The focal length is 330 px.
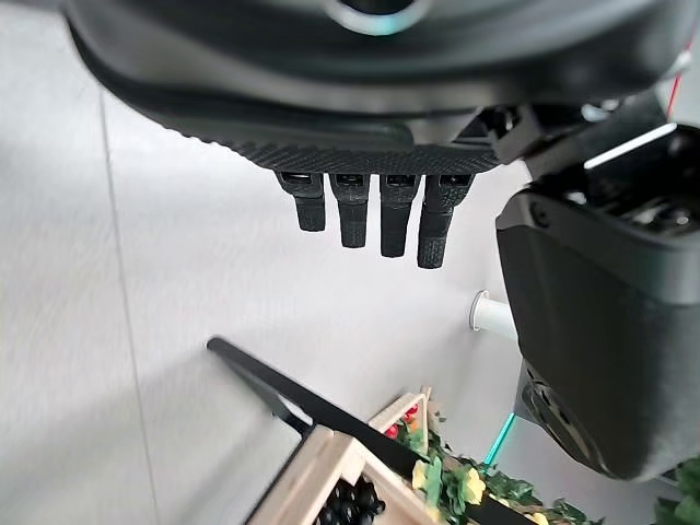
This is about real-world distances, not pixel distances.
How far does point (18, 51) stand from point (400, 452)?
64.6 centimetres

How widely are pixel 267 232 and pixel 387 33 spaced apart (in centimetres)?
68.4

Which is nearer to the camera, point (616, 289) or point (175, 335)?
point (616, 289)

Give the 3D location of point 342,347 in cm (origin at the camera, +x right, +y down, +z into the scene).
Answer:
(-7.3, 22.2, 98.4)

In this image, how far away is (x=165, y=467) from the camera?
0.613m

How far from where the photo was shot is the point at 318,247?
32.36 inches

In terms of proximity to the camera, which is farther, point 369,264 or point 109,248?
point 369,264

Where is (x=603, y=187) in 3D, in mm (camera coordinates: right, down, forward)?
(39, -14, 55)

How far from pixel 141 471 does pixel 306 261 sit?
0.505m

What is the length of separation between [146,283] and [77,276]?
0.286 feet

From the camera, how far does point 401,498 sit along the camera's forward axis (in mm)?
403

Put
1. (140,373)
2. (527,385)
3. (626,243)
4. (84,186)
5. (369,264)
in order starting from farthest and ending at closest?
(369,264), (140,373), (84,186), (527,385), (626,243)

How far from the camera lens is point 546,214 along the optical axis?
61 millimetres

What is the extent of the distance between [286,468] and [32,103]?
0.541 meters

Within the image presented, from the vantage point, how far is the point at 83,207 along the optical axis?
44.8 centimetres

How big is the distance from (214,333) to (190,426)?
186 mm

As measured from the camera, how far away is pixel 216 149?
57.1cm

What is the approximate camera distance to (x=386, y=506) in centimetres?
45.4

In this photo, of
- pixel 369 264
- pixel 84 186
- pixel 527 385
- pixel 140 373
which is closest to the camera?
pixel 527 385

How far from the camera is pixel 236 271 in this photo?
2.146 feet

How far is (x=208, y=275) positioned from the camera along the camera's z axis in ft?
1.992

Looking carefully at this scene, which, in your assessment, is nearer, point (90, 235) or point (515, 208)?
point (515, 208)

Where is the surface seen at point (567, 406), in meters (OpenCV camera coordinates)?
(0.046, 0.031, 0.076)
